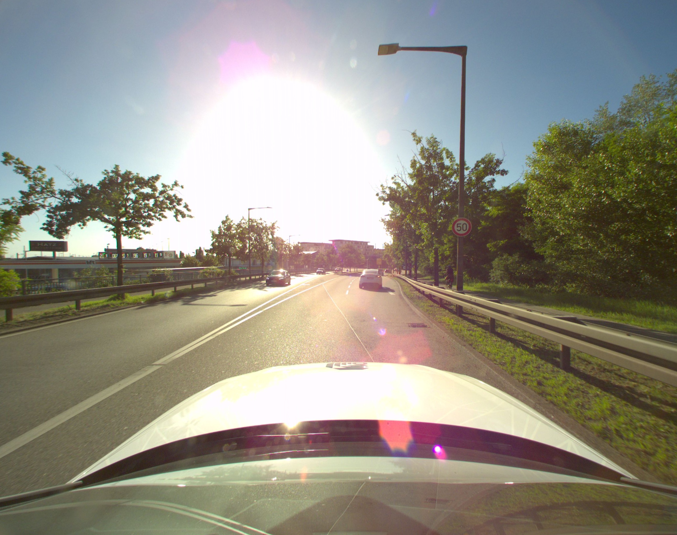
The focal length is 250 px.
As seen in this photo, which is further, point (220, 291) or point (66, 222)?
point (220, 291)

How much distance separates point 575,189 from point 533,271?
4142 mm

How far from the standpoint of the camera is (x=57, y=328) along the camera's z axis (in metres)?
6.75

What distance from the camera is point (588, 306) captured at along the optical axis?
867 cm

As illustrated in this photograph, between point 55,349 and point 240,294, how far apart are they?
10514mm

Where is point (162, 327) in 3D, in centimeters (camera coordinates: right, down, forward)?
(-480, 161, 671)

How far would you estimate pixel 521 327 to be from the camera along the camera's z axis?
151 inches

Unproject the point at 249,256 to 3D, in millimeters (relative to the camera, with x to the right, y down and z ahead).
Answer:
(-11031, -1118, 29877)

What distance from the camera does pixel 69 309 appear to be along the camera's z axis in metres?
9.05

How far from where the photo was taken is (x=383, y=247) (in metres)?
59.8

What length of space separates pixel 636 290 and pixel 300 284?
72.9ft

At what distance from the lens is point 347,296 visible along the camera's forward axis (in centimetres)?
1503

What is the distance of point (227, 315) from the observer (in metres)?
8.55

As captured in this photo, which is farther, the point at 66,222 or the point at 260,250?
the point at 260,250

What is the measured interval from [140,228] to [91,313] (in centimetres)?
420

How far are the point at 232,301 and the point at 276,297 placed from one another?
2.59 meters

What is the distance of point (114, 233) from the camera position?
11.4 meters

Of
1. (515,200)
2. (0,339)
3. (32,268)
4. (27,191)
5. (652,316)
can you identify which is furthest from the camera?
(32,268)

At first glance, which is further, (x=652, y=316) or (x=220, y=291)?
(x=220, y=291)

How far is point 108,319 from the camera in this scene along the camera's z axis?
785cm

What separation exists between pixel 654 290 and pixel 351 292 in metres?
13.2

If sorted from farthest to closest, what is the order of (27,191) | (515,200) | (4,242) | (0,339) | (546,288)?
(515,200) → (546,288) → (4,242) → (27,191) → (0,339)

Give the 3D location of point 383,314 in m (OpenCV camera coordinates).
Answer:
(1.40, 1.67, 8.83)
